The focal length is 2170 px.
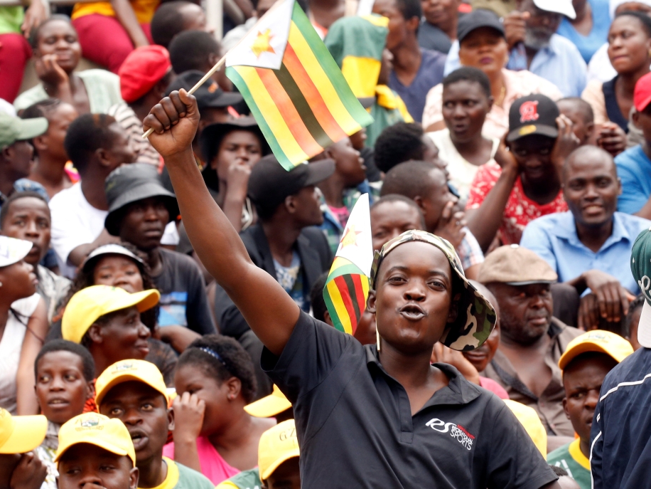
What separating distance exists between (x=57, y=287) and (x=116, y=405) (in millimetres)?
3227

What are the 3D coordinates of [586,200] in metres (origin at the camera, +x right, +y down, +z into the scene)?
(1.72, -0.29, 14.30)

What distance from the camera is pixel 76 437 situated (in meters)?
8.72

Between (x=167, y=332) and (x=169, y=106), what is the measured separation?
6739 millimetres

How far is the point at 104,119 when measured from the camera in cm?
1560

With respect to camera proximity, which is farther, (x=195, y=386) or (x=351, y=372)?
(x=195, y=386)

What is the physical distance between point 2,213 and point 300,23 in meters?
6.49

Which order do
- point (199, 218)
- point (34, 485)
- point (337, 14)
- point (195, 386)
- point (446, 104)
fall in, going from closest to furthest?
1. point (199, 218)
2. point (34, 485)
3. point (195, 386)
4. point (446, 104)
5. point (337, 14)

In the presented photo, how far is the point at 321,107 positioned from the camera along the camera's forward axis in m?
7.34

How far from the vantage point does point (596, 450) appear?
6.83 metres

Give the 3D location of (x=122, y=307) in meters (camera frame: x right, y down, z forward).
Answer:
(-1.09, 0.34, 11.69)

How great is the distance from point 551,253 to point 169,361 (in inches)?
128

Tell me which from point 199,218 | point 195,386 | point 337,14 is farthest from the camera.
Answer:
point 337,14

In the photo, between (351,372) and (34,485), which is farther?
(34,485)

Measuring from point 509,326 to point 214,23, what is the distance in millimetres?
8509

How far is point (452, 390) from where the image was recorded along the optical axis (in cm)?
655

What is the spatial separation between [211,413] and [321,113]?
14.3ft

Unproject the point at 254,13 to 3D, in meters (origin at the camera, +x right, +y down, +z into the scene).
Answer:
(-0.67, -2.18, 20.42)

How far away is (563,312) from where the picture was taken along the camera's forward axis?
13.6m

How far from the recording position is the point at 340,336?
6.57 metres

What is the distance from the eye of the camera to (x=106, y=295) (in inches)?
465

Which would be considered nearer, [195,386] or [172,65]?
[195,386]

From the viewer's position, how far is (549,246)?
47.5 ft
